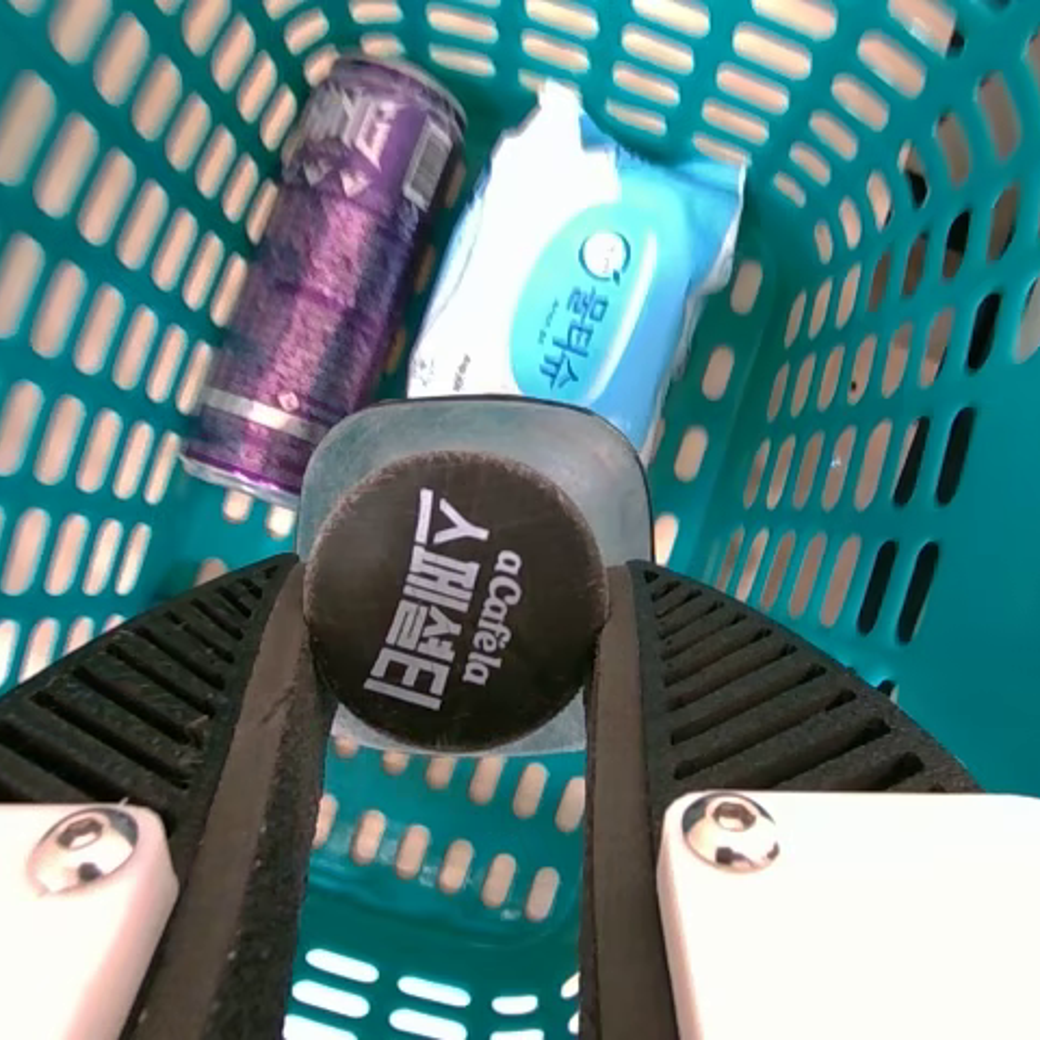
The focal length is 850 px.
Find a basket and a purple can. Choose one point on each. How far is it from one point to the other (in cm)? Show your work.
Basket: pixel (934, 453), depth ≈ 20.7 cm
Purple can: pixel (371, 152), depth ≈ 27.8 cm
Difference across the image ≈ 18.3 cm
Depth difference = 27.8 - 20.7 = 7.1 cm
Total distance = sqrt(difference across the image^2 + depth difference^2) = sqrt(18.3^2 + 7.1^2) = 19.6 cm
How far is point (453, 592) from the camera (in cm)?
10.7
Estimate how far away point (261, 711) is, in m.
0.091
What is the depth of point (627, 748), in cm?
8.7
